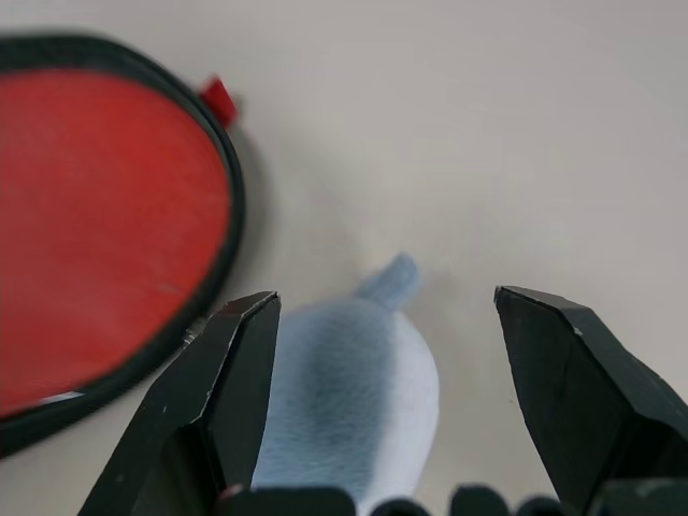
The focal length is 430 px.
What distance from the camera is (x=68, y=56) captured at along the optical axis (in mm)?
203

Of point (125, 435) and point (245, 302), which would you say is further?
point (245, 302)

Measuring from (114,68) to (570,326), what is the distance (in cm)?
22.3

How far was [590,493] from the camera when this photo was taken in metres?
0.07

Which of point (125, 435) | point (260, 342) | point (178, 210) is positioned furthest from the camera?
point (178, 210)

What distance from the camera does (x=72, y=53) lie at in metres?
0.20

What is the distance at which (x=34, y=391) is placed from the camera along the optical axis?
0.15m

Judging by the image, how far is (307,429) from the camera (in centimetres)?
11.7

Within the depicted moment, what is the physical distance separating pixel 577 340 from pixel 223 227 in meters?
0.15

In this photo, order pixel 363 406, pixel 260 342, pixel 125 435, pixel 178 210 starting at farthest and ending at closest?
pixel 178 210 → pixel 363 406 → pixel 260 342 → pixel 125 435

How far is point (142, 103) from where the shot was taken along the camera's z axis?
0.656 ft

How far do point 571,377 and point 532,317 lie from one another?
0.056ft

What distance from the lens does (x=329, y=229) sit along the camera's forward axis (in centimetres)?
20.0

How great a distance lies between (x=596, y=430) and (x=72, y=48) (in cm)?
25.4

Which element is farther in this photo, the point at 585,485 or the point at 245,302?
the point at 245,302

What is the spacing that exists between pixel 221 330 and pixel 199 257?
0.371 ft

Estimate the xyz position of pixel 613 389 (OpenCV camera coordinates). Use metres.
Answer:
(0.041, 0.020, 0.063)

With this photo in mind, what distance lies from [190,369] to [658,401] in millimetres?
70

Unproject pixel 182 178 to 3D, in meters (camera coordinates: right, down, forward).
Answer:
(-0.070, -0.035, 0.191)

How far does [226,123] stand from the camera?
0.686 ft

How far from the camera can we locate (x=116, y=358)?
162 mm

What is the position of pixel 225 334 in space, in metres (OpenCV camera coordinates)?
(-0.020, 0.013, 0.074)

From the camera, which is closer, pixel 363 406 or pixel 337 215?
pixel 363 406
